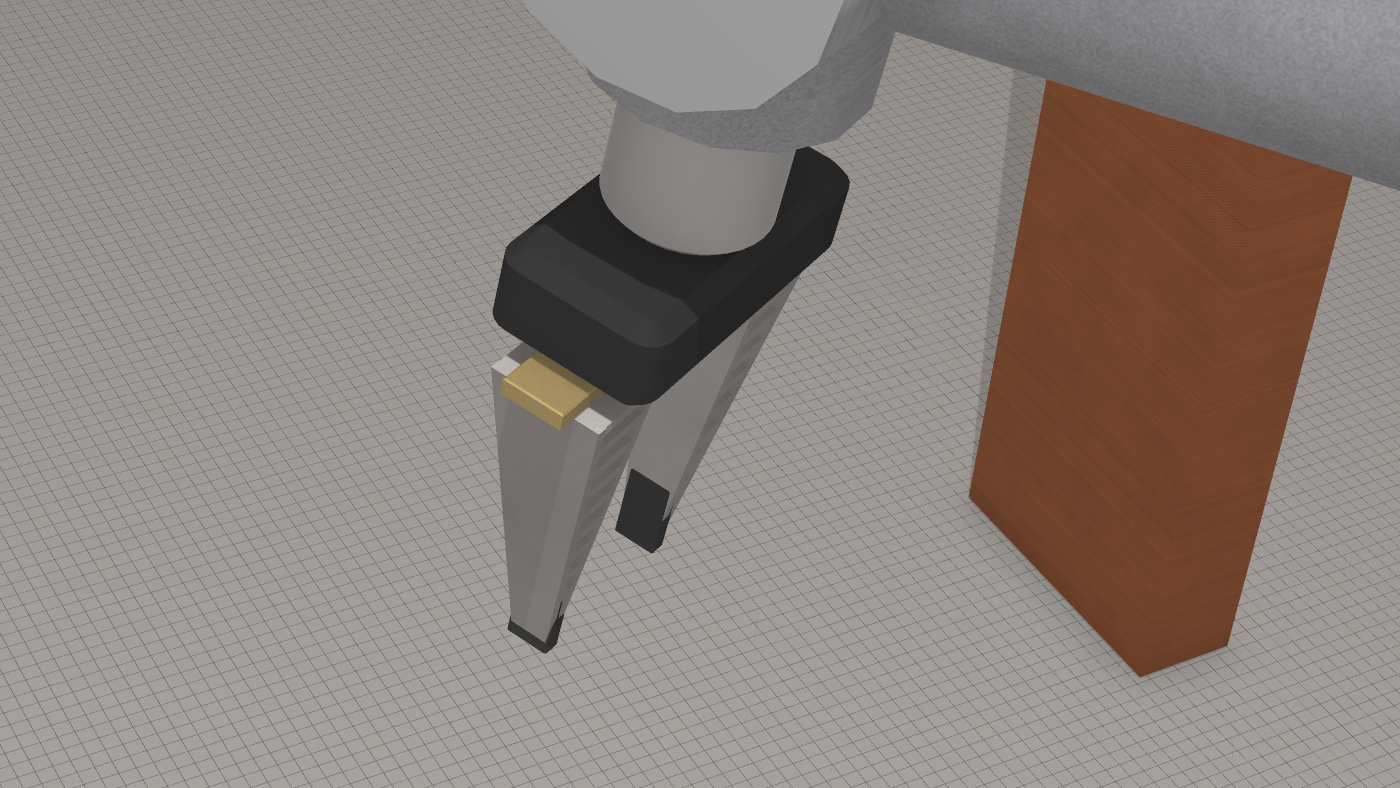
Question: Does the spot at [661, 13] or the spot at [986, 495] sit farther from the camera?
Answer: the spot at [986, 495]

Question: Would the spot at [619, 257] be more than 50 centimetres from the camera in this shot?
Answer: yes

Question: What's the depth to the spot at [462, 555]? Round it. Say it as you would aloud.
Answer: two hundred forty-nine centimetres

Question: what depth is the spot at [552, 205] at
Round it. Say it as you would aloud.
Answer: two hundred ninety-two centimetres

Question: What's the as-the-crow-flies distance from the spot at [619, 257] to the spot at [552, 205]? Round it. Say it as you would aloud.
Answer: two hundred sixteen centimetres

